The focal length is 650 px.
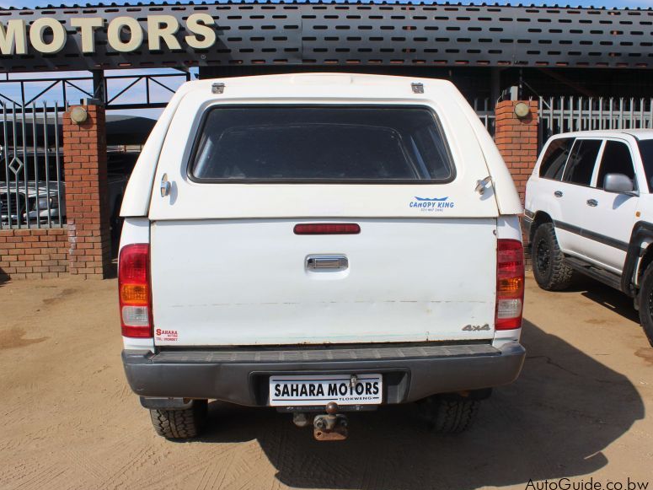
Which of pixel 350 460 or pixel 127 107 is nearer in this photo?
pixel 350 460

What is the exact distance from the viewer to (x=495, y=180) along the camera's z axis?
3093 millimetres

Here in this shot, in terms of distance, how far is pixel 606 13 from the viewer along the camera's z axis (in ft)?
34.8

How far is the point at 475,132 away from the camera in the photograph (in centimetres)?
326

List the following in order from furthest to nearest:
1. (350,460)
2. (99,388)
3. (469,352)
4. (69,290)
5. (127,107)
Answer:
(127,107) → (69,290) → (99,388) → (350,460) → (469,352)

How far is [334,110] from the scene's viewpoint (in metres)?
3.38

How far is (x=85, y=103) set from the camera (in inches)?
321

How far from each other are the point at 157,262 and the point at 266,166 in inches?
28.5

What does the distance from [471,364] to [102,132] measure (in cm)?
679

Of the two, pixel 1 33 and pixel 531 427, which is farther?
pixel 1 33

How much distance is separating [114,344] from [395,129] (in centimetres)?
354

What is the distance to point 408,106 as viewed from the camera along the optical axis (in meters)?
3.37

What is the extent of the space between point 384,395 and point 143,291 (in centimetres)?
120

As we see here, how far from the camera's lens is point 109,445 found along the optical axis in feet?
12.4

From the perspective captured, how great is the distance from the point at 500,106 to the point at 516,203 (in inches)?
243

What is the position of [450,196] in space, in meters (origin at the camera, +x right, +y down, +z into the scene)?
(0.58, -0.23, 3.03)

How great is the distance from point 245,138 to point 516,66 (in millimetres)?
8407

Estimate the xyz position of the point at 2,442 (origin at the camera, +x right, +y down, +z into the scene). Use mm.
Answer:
(-1940, 1182, 3867)

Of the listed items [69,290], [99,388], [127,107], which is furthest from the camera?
[127,107]

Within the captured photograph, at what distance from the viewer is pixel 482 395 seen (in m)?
3.33

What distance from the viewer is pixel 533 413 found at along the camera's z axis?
13.7 feet

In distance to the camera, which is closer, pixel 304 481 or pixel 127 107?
pixel 304 481

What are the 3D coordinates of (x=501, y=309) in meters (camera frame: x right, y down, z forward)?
(0.83, 0.31, 3.06)
